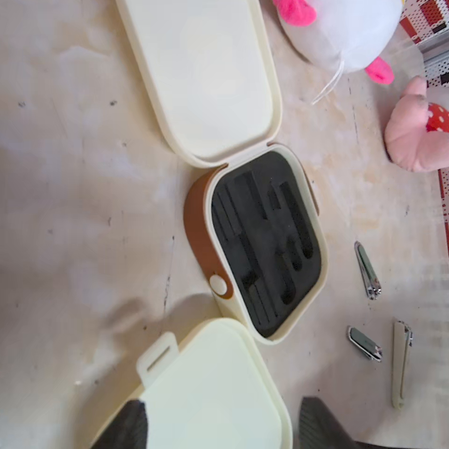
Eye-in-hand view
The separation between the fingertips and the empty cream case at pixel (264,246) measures 5 inches.
